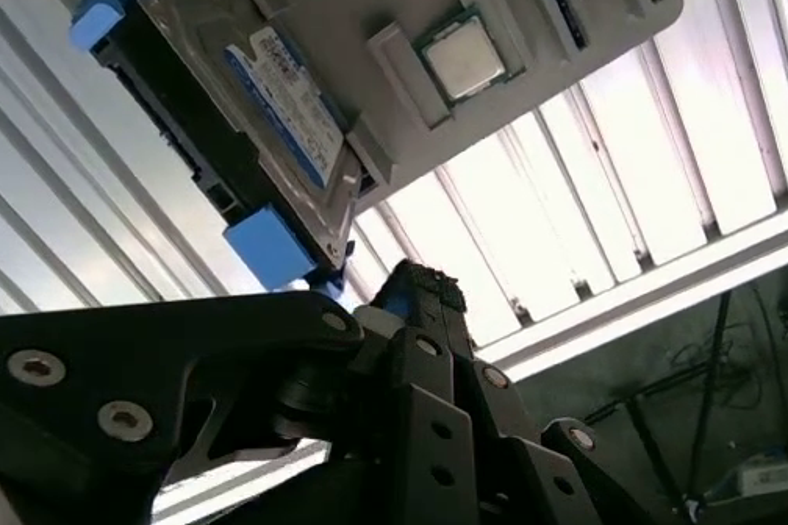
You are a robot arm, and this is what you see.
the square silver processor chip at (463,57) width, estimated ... 3.0 centimeters
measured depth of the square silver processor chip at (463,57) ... 30.3 centimeters
